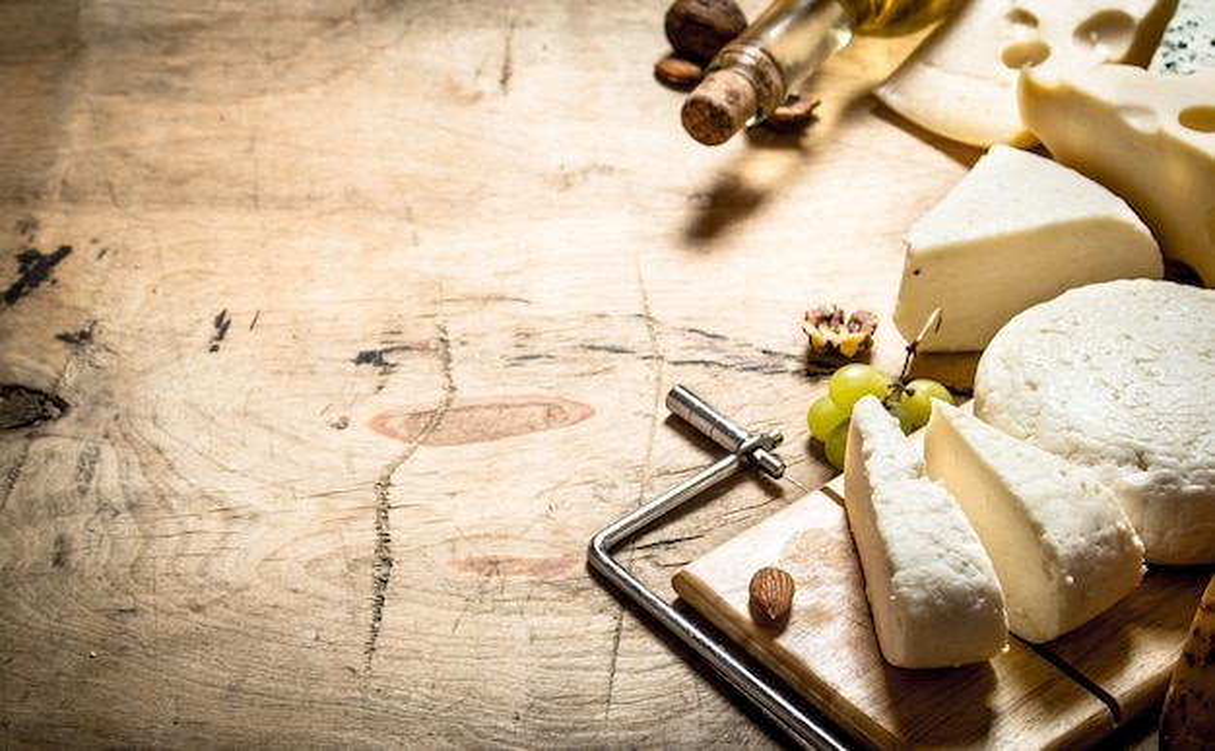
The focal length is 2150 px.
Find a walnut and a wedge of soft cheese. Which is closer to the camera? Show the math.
Walnut: at (839, 330), depth ~ 73.3 cm
Wedge of soft cheese: at (917, 552), depth ~ 60.8 cm
Comparison: 60.8 < 73.3
Closer to the camera: wedge of soft cheese
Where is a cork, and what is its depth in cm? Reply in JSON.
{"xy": [719, 107], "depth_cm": 79.2}
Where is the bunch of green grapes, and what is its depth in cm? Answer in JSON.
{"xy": [860, 387], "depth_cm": 68.4}
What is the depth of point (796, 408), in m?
0.722
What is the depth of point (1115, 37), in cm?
81.5
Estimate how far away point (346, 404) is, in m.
0.721
